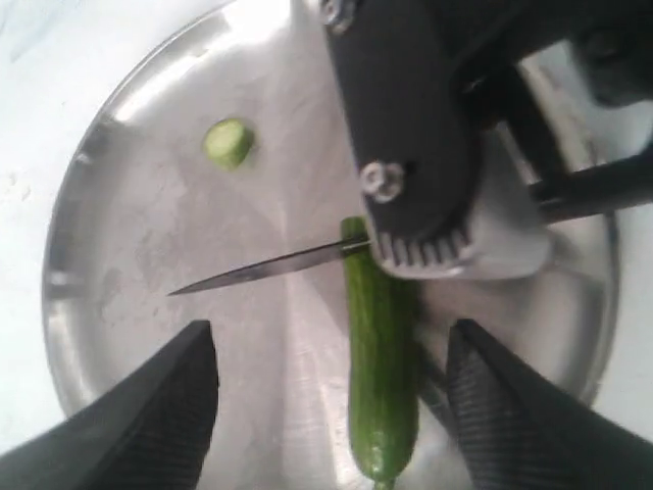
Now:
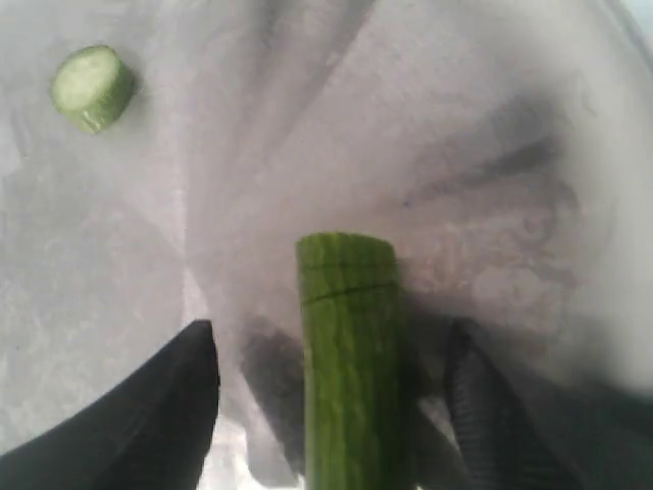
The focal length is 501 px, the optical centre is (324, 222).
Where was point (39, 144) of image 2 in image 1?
[196, 178]
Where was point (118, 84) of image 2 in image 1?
[243, 141]
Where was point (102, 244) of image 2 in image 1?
[236, 236]
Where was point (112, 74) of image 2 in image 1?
[240, 135]
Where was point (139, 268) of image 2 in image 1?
[258, 250]
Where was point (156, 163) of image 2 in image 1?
[266, 186]
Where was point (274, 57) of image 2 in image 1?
[336, 118]
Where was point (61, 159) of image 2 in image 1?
[210, 187]
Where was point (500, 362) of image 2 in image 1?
on the gripper
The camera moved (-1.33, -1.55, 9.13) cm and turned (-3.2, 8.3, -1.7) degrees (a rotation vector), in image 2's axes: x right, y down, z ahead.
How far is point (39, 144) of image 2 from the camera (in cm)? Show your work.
Match in image 1: (196, 178)
Lens distortion: small
Corrected for the turn = (196, 178) rotated by (3.2, -8.3, 1.7) degrees = (116, 142)
Shift in x = 116 - 39 = 77 px
Pixels from centre = 116 - 324 = -208 px
Depth = (focal length · move right - pixels from centre · move ahead) / shift = (501 · (-1.33) - (-208) · 9.13) / 77 = (-666.33 - (-1899.04)) / 77 = 1232.71 / 77 = 16.0 cm
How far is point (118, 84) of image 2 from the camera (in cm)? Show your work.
Match in image 1: (243, 141)
Lens distortion: small
Corrected for the turn = (243, 141) rotated by (3.2, -8.3, 1.7) degrees = (168, 105)
Shift in x = 168 - 118 = 50 px
Pixels from centre = 168 - 324 = -156 px
Depth = (focal length · move right - pixels from centre · move ahead) / shift = (501 · (-1.33) - (-156) · 9.13) / 50 = (-666.33 - (-1424.28)) / 50 = 757.95 / 50 = 15.2 cm
